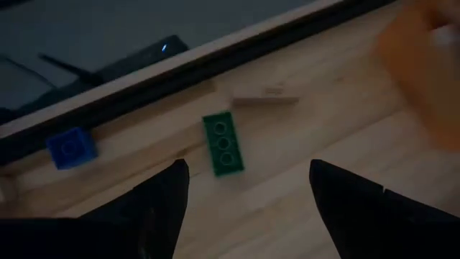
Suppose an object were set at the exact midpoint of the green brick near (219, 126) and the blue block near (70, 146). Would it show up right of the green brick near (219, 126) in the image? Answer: No
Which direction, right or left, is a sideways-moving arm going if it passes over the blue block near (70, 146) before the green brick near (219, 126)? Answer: Right
